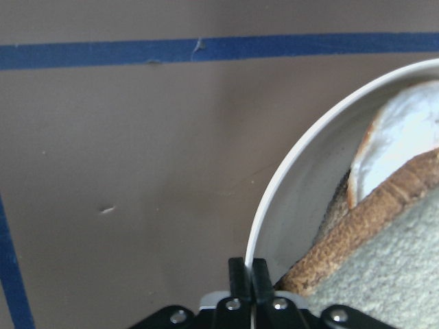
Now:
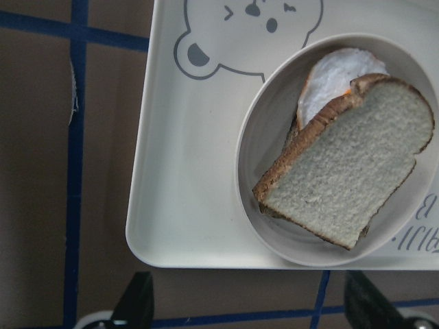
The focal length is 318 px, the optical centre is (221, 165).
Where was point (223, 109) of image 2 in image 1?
out of view
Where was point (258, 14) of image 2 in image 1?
out of view
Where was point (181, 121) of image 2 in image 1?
out of view
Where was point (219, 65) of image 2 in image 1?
out of view
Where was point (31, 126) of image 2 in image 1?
out of view
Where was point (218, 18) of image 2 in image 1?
out of view
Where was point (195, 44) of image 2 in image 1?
out of view
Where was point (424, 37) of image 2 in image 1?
out of view
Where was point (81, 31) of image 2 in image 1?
out of view
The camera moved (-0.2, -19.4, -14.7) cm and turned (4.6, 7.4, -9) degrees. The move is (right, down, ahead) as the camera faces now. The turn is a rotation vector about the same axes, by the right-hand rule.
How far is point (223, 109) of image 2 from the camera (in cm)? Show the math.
Match in image 1: out of view, so can't triangulate
Depth by eye: about 24.9 cm
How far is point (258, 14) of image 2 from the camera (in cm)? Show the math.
Match in image 1: out of view, so can't triangulate
Depth by eye: about 23.7 cm
